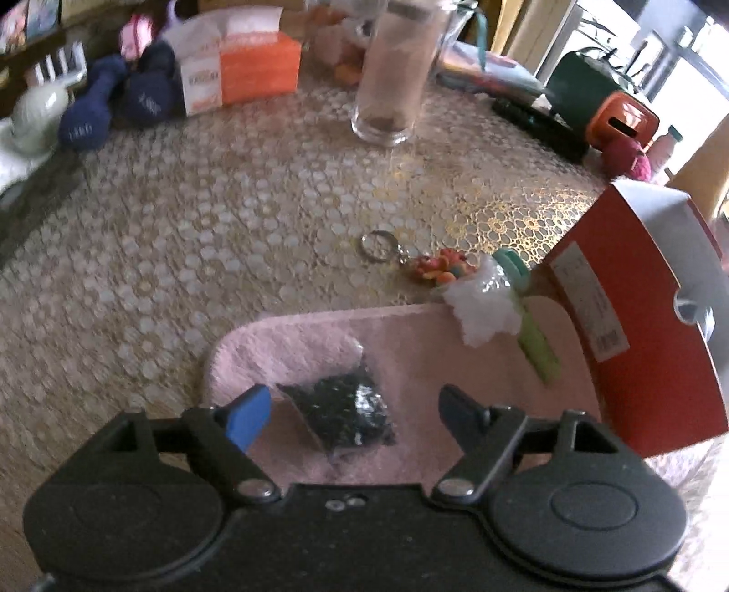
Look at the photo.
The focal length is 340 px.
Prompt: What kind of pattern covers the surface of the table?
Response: It has a repeating pattern of small flowers.

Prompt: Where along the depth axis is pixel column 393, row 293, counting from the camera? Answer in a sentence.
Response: The depth is 0.234 metres.

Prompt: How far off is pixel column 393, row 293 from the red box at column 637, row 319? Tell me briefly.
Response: Around 0.191 metres.

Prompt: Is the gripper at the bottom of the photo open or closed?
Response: The gripper is open, with its two fingers apart.

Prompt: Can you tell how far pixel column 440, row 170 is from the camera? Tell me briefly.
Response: Estimated at 0.311 metres.

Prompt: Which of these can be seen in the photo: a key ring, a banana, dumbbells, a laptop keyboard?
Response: A key ring and dumbbells

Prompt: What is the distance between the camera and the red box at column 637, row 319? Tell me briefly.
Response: Looks like 0.190 metres.

